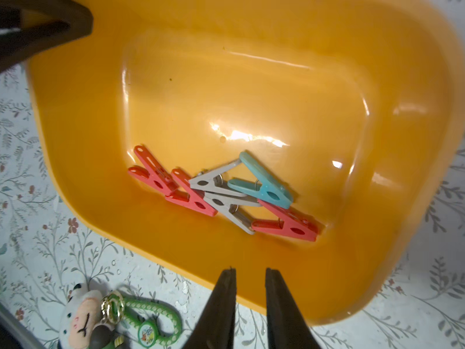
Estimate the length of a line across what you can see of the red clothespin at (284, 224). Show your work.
True span: about 2.2 cm
Edges: (282, 235), (289, 209)
Span in pixels = sqrt((289 - 282)^2 + (235 - 209)^2) = 27 px
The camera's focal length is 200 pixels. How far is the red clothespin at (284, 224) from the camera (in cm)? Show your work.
Distance = focal length * true span / span in pixels = 200 * 2.2 / 27 = 16.3 cm
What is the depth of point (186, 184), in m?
0.189
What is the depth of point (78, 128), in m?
0.167
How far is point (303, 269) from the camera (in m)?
0.153
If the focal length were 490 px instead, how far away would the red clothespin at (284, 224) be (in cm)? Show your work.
Distance = focal length * true span / span in pixels = 490 * 2.2 / 27 = 39.9 cm
